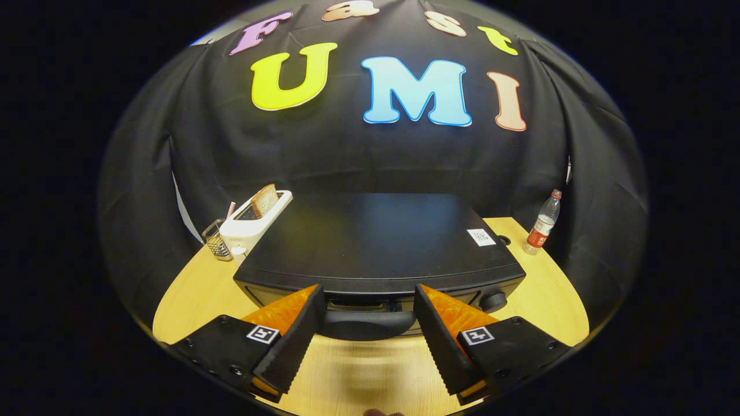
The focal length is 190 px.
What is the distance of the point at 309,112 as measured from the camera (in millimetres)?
463

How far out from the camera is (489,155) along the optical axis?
555 mm

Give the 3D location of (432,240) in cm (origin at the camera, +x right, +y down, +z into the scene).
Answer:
(6.7, 3.8, 20.9)

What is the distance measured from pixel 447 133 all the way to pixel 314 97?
439 millimetres

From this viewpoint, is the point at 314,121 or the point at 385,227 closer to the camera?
the point at 385,227

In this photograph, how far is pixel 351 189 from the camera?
0.592 meters

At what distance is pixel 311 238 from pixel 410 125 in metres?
0.484

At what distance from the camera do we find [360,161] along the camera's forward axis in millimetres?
551

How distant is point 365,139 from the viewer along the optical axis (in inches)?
20.49

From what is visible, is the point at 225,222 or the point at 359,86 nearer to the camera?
the point at 225,222

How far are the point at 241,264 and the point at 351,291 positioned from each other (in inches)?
5.25

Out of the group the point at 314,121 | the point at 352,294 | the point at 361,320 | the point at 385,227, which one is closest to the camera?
the point at 361,320

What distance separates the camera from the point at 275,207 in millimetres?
336

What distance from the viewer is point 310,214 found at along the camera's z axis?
269mm

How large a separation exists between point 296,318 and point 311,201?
0.830 ft

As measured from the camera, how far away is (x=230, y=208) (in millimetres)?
379

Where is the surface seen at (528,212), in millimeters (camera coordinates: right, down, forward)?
(708, 5, 643)

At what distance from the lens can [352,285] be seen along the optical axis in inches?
5.89

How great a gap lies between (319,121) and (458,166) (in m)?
0.482

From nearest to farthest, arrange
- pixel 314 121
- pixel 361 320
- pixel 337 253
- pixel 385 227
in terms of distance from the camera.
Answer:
pixel 361 320 < pixel 337 253 < pixel 385 227 < pixel 314 121

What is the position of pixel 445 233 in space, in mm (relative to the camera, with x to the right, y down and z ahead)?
(88, 32, 220)

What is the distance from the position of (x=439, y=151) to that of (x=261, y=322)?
2.044ft
